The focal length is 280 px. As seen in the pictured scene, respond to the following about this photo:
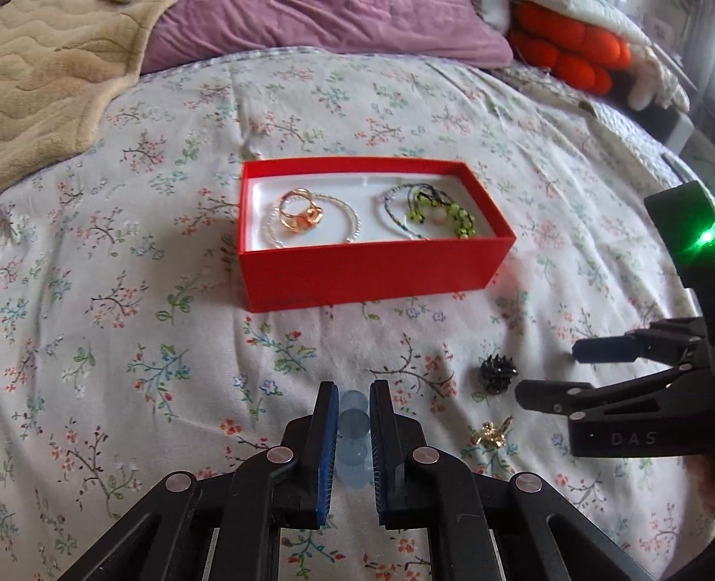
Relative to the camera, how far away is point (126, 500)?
12.5 centimetres

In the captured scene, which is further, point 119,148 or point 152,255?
point 119,148

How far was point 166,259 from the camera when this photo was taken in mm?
220

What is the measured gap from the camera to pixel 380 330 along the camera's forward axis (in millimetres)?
213

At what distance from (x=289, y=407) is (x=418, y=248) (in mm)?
119

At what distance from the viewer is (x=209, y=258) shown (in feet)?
0.73

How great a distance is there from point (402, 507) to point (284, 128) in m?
0.35

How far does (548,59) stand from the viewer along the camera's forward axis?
58.8 centimetres

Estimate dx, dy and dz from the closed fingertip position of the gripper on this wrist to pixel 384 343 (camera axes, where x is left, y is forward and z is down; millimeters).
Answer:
(-17, 74, -8)

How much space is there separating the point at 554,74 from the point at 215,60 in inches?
32.53

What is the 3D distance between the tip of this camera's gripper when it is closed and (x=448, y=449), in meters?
0.09

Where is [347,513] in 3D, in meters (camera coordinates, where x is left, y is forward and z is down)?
(0.006, 0.148, 0.114)

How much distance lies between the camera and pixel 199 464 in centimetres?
14.8

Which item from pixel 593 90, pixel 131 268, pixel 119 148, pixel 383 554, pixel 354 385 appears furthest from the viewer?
pixel 593 90

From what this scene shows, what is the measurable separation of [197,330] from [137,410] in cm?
6.6

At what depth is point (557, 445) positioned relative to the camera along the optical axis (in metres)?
0.18

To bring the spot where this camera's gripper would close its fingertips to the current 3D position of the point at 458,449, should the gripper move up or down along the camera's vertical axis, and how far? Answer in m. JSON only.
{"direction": "down", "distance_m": 0.054}

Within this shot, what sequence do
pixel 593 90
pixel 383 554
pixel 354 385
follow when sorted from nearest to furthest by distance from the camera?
1. pixel 383 554
2. pixel 354 385
3. pixel 593 90

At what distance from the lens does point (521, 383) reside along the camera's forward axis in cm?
17.4

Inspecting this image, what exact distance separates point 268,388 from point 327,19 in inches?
25.18

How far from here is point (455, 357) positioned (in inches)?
8.06

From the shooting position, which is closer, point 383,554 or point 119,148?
point 383,554

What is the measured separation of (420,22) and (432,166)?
0.54 meters

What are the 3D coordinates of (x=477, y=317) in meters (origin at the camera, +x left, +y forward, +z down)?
(-0.087, 0.228, 0.013)

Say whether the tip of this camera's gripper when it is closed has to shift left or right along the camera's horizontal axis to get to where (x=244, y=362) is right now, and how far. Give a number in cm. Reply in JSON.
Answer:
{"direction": "left", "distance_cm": 6.8}

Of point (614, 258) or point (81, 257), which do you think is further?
point (614, 258)

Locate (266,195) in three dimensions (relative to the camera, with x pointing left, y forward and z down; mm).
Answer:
(66, 220, -75)
